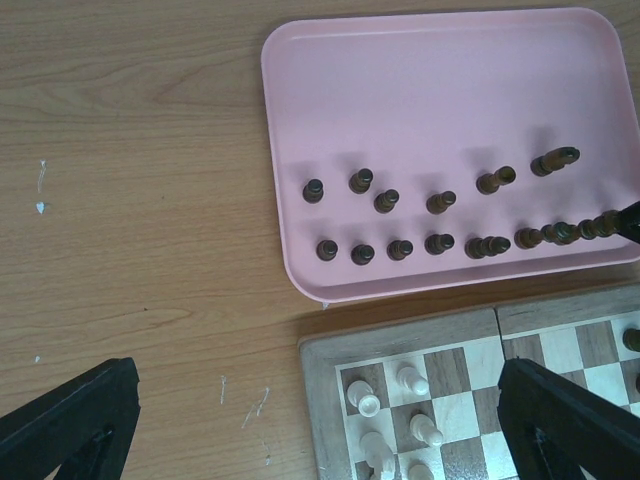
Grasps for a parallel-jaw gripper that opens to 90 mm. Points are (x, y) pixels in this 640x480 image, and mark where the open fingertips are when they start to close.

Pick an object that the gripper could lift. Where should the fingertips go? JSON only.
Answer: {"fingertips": [[317, 271], [337, 231]]}

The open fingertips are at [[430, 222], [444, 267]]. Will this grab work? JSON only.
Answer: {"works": true}

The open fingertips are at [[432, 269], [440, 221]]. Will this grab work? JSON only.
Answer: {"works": true}

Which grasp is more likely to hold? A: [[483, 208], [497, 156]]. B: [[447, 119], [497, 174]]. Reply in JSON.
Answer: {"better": "A", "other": "finger_hits_object"}

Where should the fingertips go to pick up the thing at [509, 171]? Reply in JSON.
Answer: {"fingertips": [[479, 161], [501, 203]]}

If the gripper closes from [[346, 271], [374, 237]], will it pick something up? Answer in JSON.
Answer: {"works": true}

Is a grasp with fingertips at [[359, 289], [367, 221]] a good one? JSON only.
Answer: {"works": true}

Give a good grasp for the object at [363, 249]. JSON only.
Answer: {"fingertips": [[358, 229], [363, 279]]}

